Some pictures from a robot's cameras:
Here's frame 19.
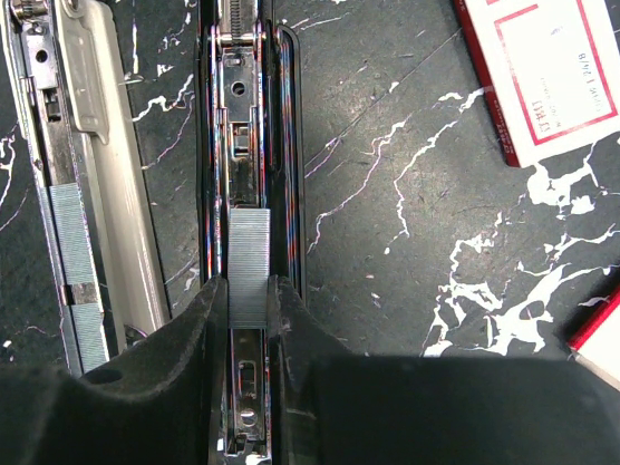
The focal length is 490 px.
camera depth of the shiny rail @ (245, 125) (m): 0.149
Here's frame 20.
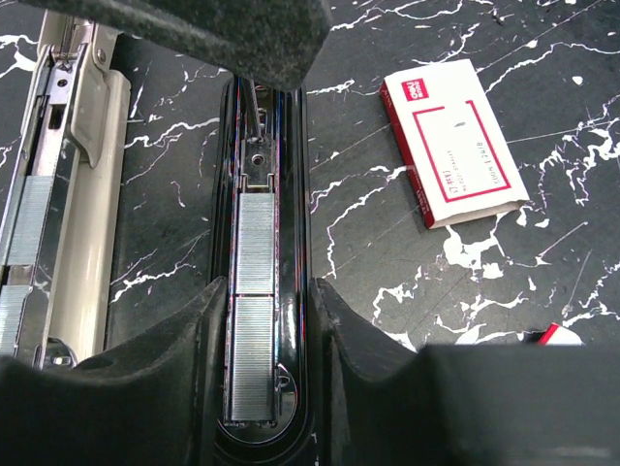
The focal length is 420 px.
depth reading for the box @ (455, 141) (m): 0.173
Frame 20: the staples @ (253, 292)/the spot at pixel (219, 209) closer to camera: staples @ (253, 292)
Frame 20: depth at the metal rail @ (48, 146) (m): 0.152
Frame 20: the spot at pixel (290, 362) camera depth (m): 0.127
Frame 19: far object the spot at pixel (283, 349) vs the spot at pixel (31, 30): spot at pixel (31, 30)
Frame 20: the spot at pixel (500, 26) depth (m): 0.207
